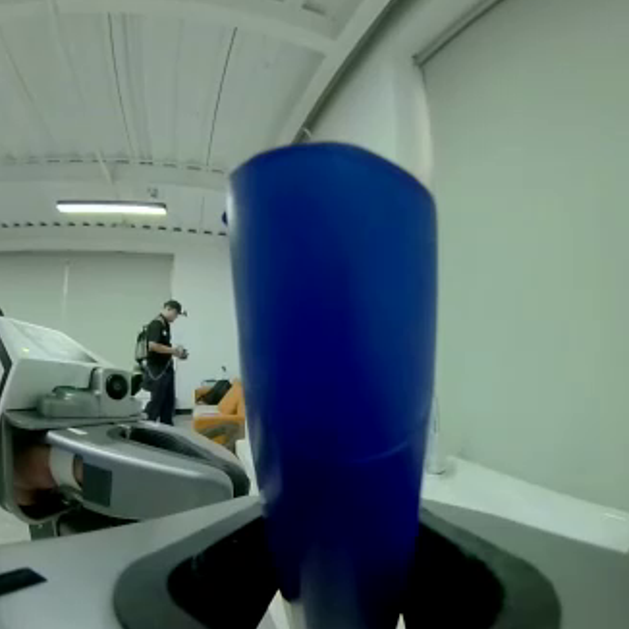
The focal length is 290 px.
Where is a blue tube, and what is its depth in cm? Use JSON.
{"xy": [334, 415], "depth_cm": 5.8}
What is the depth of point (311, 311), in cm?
5.4
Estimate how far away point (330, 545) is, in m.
0.067
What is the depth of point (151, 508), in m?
0.107
